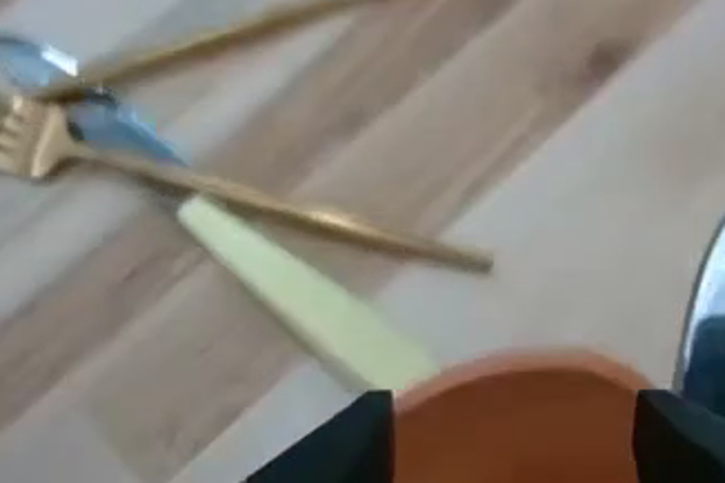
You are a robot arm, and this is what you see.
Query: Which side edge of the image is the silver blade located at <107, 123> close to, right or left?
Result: Left.
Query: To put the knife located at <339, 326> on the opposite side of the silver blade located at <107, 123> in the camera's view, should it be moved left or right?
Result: Left.
